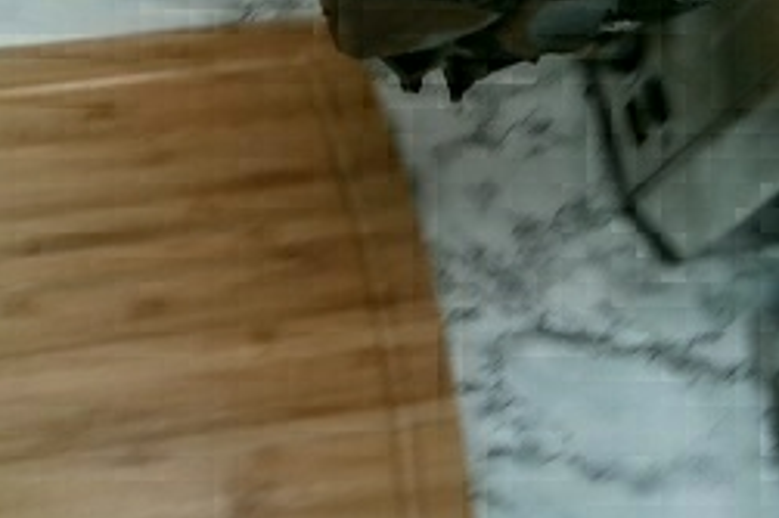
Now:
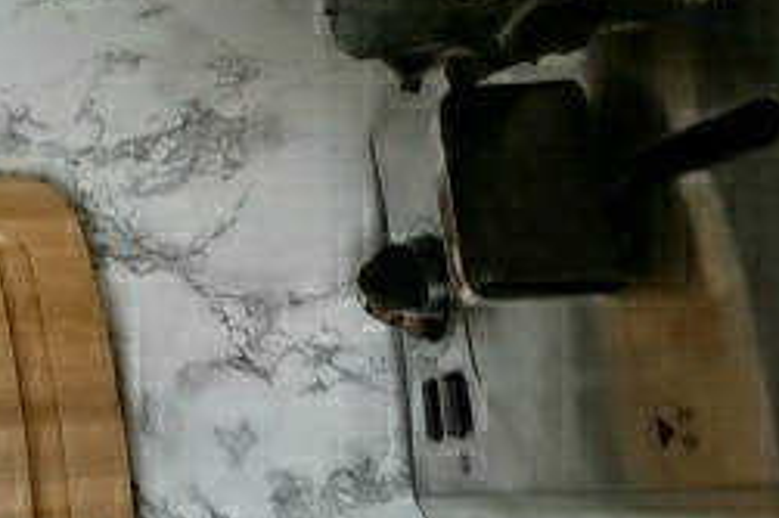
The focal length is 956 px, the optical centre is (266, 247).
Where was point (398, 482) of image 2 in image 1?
[611, 209]
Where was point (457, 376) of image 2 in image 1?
[653, 82]
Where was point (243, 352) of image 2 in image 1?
[479, 129]
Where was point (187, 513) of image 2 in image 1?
[453, 246]
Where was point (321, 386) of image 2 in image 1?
[539, 150]
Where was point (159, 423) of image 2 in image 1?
[425, 185]
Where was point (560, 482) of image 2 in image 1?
[737, 102]
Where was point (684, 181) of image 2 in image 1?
out of view
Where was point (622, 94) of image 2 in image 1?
out of view
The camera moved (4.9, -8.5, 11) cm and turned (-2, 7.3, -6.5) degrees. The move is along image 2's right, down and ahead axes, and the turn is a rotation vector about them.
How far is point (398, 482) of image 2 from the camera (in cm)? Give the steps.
Same point in image 1: (611, 209)
Lens distortion: small
Corrected for the turn = (611, 209) rotated by (2, -7.3, 6.5) degrees = (483, 209)
Shift in y = 209 - 482 = -273 px
Pixels from centre = 209 - 247 = -38 px
Depth = (focal length × move down - pixels from centre × move ahead) / shift = (956 × (-8.5) - (-38) × 11) / (-273) = (-8126 - (-418)) / (-273) = -7708 / (-273) = 28.2 cm
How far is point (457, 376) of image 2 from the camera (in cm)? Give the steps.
Same point in image 1: (653, 82)
Lens distortion: small
Corrected for the turn = (653, 82) rotated by (2, -7.3, 6.5) degrees = (537, 92)
Shift in y = 92 - 376 = -284 px
Pixels from centre = 92 - 247 = -155 px
Depth = (focal length × move down - pixels from centre × move ahead) / shift = (956 × (-8.5) - (-155) × 11) / (-284) = (-8126 - (-1705)) / (-284) = -6421 / (-284) = 22.6 cm
